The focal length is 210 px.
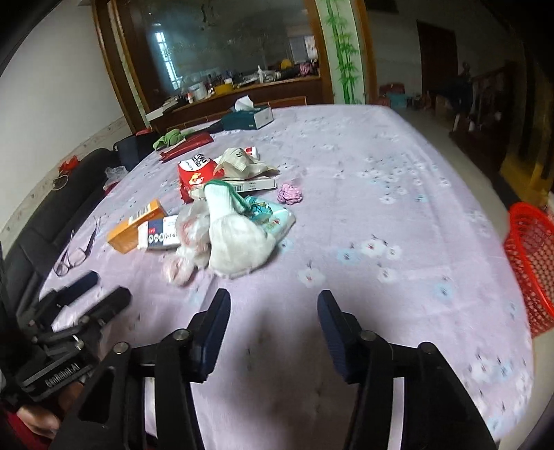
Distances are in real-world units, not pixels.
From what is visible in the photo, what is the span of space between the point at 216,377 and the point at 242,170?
0.743ft

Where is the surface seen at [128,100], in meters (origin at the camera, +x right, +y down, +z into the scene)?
(-1.155, -1.103, 1.135)

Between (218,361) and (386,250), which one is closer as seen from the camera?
(218,361)

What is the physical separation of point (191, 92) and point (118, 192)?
0.95 m

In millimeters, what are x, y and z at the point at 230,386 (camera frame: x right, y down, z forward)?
(-33, 117, 136)

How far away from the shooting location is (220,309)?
99 millimetres

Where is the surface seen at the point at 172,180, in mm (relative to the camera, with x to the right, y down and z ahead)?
(-231, -135, 438)

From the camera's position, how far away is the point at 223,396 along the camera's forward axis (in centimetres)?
13.1

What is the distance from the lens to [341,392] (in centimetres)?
11.8

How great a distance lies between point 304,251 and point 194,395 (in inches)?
6.96

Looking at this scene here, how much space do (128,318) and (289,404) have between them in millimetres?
203

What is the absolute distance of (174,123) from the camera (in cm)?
117.8

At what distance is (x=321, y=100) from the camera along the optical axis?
96.9cm

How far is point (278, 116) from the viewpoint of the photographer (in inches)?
24.89

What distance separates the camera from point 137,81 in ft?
3.18

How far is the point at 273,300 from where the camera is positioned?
0.19 metres

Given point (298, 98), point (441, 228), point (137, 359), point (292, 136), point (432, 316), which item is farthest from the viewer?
point (298, 98)

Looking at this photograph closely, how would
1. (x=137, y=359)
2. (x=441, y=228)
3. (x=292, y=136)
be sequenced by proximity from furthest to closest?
1. (x=292, y=136)
2. (x=441, y=228)
3. (x=137, y=359)

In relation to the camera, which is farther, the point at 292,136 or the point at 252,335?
the point at 292,136

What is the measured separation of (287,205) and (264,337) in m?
0.17

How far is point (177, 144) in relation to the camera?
665 mm

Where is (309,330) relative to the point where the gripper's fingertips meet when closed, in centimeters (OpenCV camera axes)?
(2.8, 3.8, 3.2)

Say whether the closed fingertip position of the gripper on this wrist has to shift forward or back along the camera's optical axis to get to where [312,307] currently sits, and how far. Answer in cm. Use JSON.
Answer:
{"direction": "forward", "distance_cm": 4.6}

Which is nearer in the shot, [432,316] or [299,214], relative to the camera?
[432,316]

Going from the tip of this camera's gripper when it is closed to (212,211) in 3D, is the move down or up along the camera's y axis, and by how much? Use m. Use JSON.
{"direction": "up", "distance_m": 0.063}

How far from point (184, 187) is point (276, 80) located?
3.192 ft

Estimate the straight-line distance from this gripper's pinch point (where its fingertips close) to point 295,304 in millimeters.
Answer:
59
